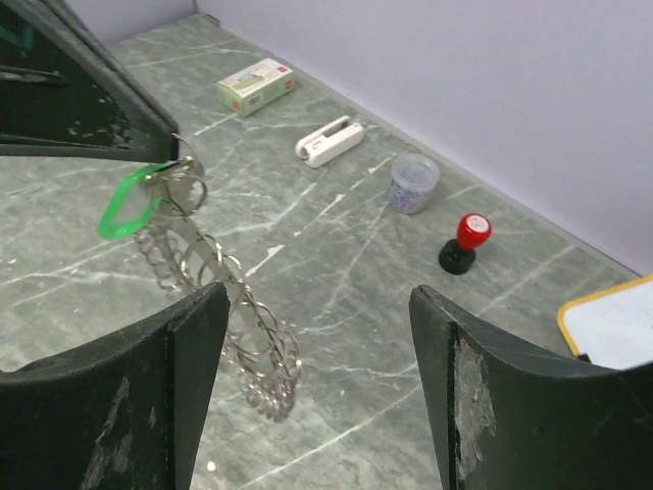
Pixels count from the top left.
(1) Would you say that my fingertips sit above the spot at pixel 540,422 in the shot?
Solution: yes
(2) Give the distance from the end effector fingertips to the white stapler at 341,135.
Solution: 449 mm
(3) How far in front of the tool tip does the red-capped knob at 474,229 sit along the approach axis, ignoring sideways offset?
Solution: 202 mm
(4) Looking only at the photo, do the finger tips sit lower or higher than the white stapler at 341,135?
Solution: lower
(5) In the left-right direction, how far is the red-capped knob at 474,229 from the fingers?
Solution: right by 153 mm
